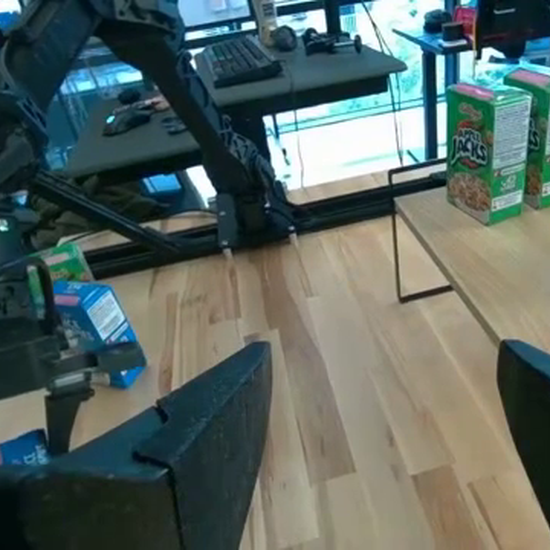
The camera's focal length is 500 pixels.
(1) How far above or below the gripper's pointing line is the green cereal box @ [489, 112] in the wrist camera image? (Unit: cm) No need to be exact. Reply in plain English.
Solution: Moving 4 cm up aligns it.
